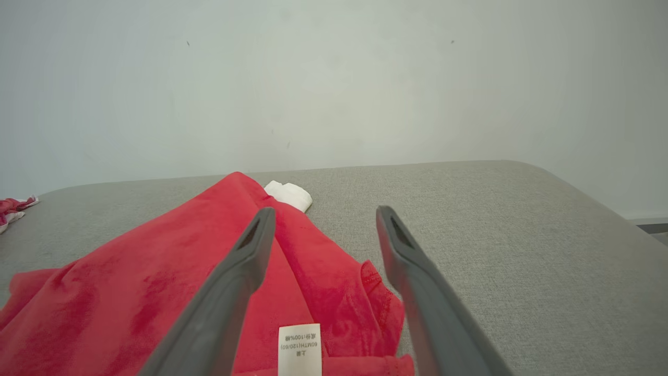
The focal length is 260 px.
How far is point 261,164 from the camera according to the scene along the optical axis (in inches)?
27.30

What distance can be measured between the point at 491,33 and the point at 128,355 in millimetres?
765

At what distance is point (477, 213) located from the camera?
0.31m

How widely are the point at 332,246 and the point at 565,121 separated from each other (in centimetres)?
71.8

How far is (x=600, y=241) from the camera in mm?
261

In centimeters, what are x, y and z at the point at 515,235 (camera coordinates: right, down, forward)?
(19.7, 3.0, 27.4)

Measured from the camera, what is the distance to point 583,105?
1.914ft

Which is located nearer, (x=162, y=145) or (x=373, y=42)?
(x=373, y=42)

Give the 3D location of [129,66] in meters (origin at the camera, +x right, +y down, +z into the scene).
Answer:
(-0.487, -0.337, 0.586)

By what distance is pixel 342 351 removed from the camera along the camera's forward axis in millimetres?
176

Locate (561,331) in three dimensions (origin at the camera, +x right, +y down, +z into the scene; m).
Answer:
(0.171, 0.093, 0.184)

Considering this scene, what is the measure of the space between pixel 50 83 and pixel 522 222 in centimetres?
105.3

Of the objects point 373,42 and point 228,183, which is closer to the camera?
point 228,183

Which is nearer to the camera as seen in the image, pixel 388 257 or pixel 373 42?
pixel 388 257

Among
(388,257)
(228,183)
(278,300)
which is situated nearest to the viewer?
(388,257)

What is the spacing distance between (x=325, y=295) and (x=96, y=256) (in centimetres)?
21.5

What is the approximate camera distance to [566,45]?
1.732 ft

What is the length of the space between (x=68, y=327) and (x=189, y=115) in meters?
0.58

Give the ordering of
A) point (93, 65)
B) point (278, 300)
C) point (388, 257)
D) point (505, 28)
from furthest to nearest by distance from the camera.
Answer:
point (93, 65), point (505, 28), point (278, 300), point (388, 257)

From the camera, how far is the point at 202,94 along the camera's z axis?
61.2 centimetres

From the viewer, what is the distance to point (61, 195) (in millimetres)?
487

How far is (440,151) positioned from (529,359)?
1.840 feet

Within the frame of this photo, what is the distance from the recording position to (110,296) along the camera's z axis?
207mm
